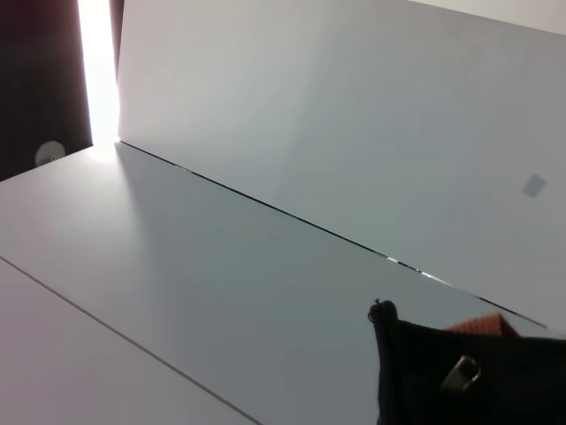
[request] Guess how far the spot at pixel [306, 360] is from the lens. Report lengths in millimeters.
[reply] 675
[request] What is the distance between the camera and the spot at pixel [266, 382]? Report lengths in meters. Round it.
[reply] 0.64
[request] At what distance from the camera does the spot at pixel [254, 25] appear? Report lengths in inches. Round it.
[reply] 34
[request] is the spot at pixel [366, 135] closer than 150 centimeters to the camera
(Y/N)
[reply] Y
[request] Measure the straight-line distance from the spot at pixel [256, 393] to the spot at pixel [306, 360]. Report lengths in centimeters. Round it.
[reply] 8
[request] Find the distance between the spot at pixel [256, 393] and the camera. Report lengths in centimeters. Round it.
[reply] 63
